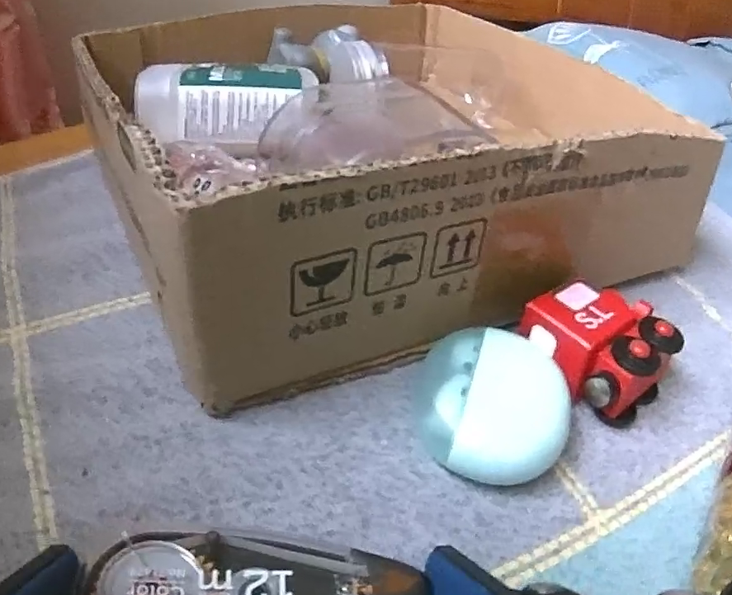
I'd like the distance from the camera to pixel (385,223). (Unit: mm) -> 174 mm
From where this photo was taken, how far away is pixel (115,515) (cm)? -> 15.2 cm
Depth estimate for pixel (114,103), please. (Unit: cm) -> 20.8 cm
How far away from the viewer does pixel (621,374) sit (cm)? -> 19.2 cm
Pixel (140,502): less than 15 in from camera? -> Yes
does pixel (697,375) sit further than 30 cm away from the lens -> No
